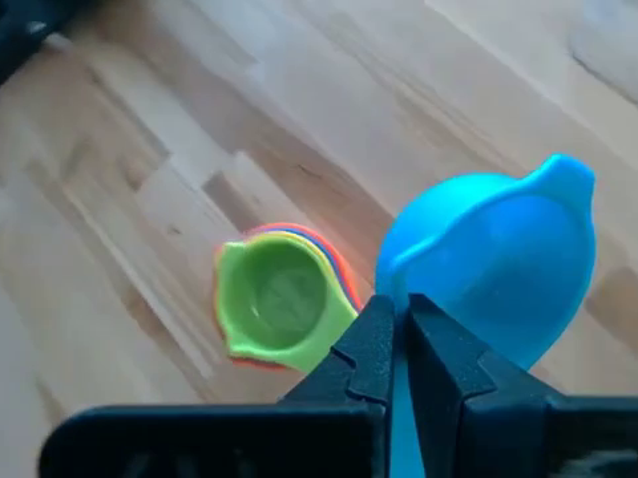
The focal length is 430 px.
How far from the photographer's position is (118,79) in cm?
38.4

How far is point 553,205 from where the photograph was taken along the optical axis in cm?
11.3

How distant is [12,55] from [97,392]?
0.994 feet

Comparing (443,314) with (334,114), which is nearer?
(443,314)

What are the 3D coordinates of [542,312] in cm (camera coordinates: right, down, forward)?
(6.9, 2.3, 12.6)

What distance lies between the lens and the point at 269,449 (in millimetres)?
35

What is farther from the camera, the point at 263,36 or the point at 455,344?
the point at 263,36

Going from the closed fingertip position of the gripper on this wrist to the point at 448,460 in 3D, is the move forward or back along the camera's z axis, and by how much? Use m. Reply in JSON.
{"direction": "back", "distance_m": 0.042}

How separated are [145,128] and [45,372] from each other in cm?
20.6

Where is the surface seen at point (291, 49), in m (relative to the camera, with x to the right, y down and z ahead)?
(-0.021, -0.150, 0.344)

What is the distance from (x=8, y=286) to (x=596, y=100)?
18.52 inches

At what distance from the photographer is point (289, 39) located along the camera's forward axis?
0.347 meters

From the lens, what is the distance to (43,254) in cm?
37.1

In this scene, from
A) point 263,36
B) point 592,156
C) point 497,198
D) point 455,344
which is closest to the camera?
point 455,344

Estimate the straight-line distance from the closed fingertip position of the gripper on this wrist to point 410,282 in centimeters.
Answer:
0.9

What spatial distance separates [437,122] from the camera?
0.302 metres

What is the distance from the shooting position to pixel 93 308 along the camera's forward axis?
349 millimetres

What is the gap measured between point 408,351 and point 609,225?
24.1 centimetres

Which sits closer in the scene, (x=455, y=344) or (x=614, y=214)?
(x=455, y=344)

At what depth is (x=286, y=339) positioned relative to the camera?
0.249 metres

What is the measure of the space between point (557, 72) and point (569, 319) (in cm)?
23.0

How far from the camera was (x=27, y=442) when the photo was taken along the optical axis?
0.343 metres

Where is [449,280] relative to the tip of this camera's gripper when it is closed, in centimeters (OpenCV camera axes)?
(1.6, -0.7, 1.1)

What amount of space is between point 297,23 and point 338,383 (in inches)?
13.59

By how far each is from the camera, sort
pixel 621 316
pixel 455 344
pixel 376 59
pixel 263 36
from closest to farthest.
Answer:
pixel 455 344 < pixel 621 316 < pixel 376 59 < pixel 263 36

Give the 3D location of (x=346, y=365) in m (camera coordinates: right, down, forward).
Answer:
(0.004, 0.020, 0.068)

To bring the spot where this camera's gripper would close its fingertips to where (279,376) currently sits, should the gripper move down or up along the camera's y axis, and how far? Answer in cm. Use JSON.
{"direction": "down", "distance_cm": 7.6}
